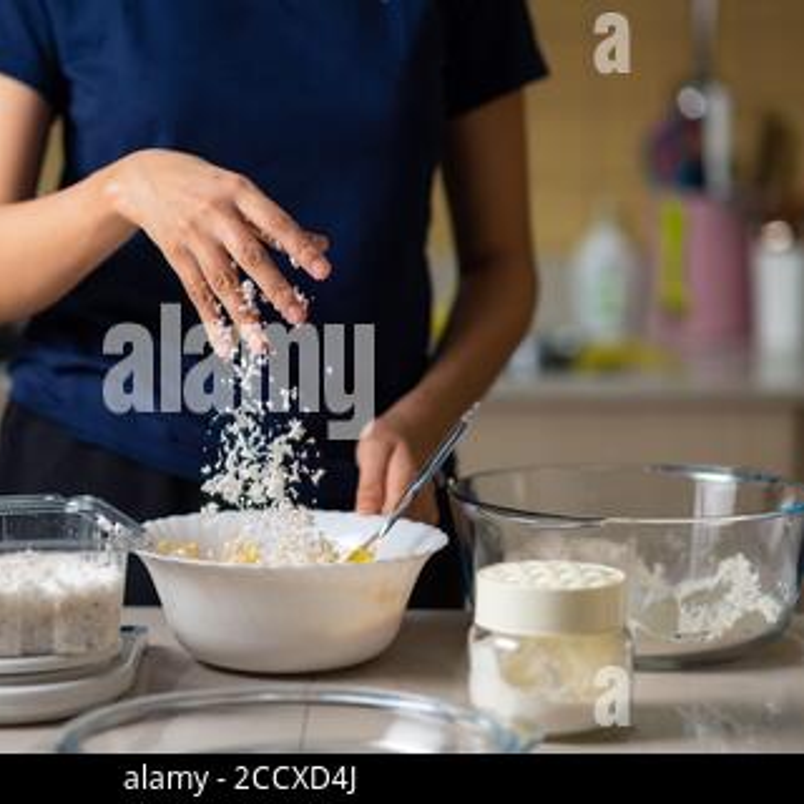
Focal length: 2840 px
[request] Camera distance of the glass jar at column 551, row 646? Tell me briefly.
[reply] About 1.54 meters.
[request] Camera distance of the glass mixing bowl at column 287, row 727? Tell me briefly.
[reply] About 1.50 meters.
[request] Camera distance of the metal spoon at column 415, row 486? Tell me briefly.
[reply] About 1.74 meters.
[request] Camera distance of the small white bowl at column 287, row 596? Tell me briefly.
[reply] About 1.63 meters.
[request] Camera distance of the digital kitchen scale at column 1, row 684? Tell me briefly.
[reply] About 1.56 meters.
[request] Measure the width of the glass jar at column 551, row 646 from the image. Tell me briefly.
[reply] Around 0.09 meters across.
